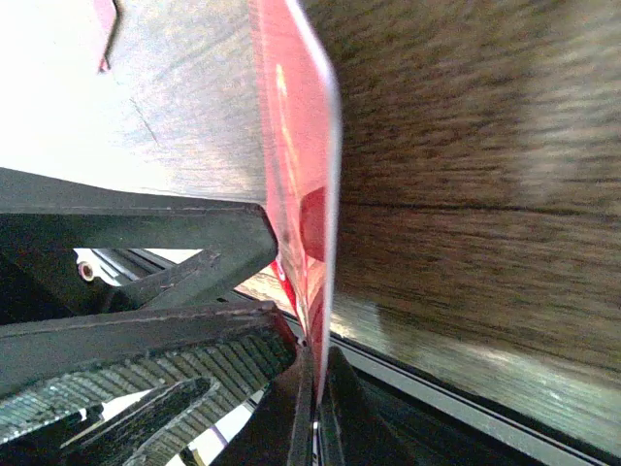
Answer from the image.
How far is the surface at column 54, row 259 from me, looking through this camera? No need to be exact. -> It's 4 inches away.
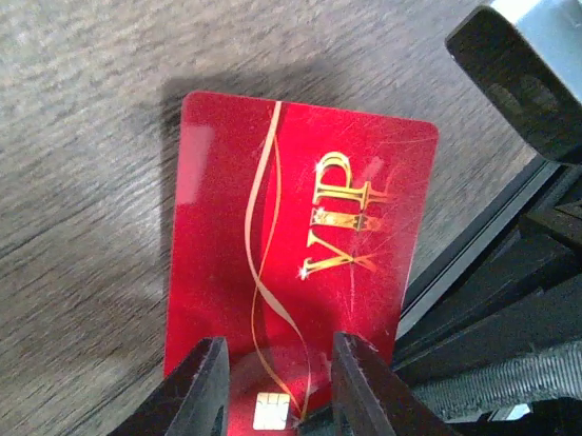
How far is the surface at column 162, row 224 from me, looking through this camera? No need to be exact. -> It's 4 inches away.
